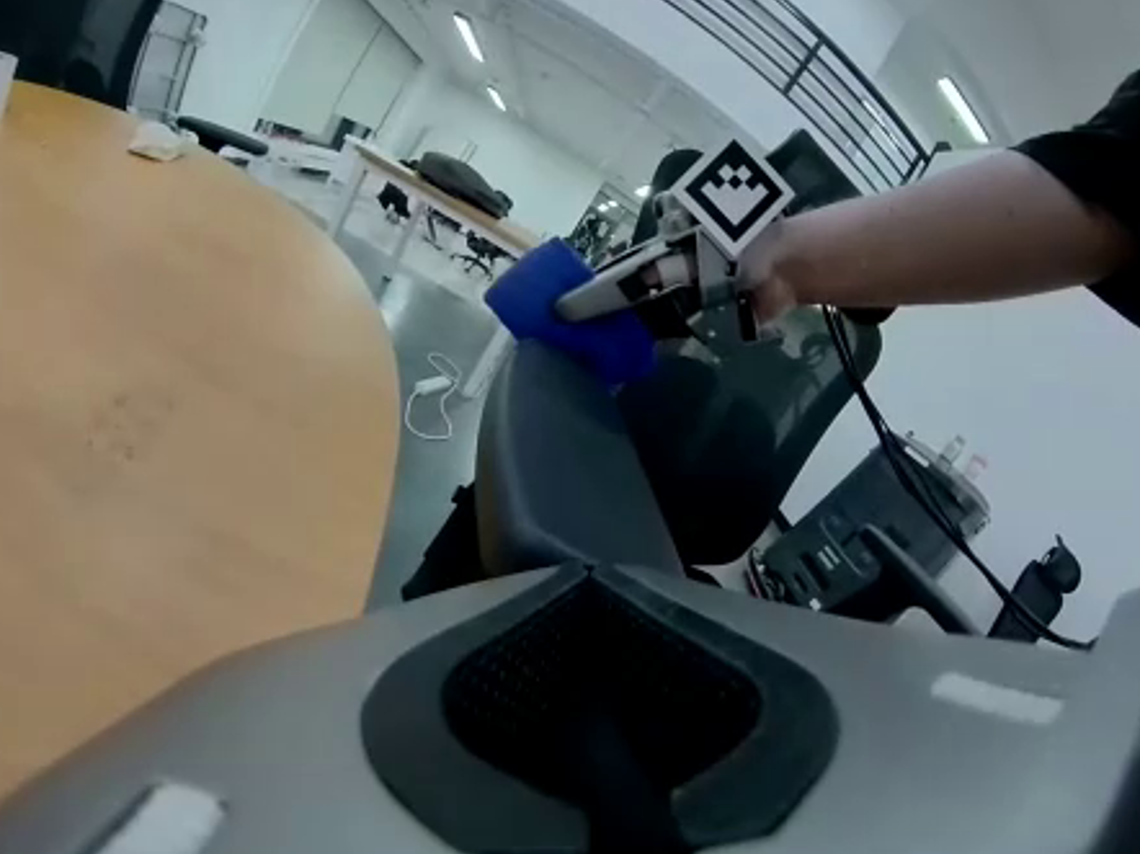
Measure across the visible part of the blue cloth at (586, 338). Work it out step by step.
Actual size ≈ 13.5 cm
Endpoints: (515, 263), (627, 381)
Size in pixels = √((627 - 515)² + (381 - 263)²) = 163 px
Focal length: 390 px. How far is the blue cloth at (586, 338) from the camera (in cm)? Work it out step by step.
Depth = focal length × actual size / size in pixels = 390 × 13.5 / 163 = 32.3 cm
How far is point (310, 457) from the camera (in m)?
0.17
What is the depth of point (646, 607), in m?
0.09
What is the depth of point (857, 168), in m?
2.84
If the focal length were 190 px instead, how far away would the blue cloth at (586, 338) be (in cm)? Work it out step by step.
Depth = focal length × actual size / size in pixels = 190 × 13.5 / 163 = 15.7 cm
